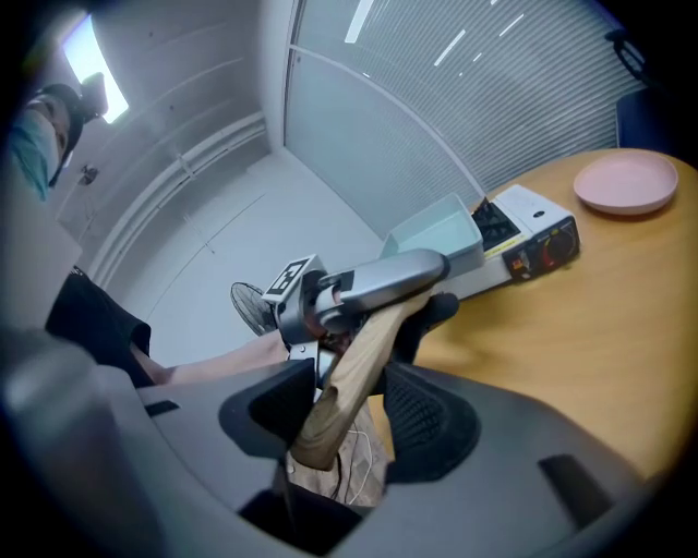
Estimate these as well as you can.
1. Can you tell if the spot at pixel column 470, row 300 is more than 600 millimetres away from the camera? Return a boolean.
false
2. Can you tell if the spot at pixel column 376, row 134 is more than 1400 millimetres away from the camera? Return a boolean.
false
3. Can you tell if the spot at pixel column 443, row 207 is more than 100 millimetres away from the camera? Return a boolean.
true
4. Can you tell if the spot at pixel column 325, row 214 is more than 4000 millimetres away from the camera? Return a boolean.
false
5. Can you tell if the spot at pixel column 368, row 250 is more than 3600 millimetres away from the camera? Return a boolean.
false
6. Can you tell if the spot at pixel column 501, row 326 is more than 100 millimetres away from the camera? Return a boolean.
true
